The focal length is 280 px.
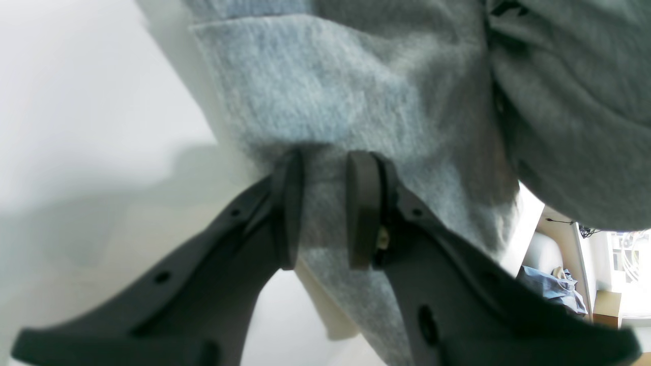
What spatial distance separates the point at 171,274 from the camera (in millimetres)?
57

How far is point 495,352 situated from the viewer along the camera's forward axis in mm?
42

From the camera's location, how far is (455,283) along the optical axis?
0.204 ft

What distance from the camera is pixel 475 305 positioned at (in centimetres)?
5.6

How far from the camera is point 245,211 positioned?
7.9 cm

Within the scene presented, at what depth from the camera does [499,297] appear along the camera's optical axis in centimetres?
5.4

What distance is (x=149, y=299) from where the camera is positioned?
0.052 m

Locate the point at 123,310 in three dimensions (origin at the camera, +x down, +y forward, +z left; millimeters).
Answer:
(22, 49, 37)

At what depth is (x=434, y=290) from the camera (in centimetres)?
7.0

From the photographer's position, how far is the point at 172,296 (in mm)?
52
